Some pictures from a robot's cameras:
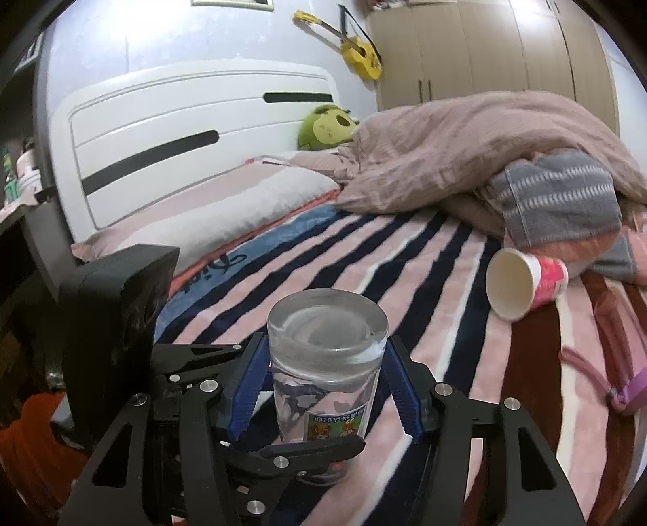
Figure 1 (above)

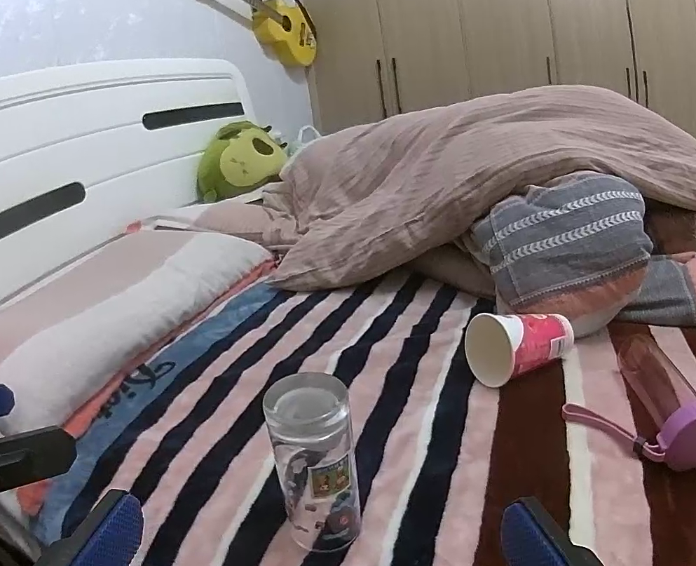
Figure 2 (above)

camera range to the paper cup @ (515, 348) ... 425 mm.
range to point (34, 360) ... 425 mm.
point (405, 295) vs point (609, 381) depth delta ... 309 mm.
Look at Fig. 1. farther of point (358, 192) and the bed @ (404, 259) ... Point (358, 192).
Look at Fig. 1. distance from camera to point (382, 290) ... 324 mm.
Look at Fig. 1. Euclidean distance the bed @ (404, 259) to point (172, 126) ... 840 mm.
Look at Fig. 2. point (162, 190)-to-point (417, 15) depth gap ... 746 mm.
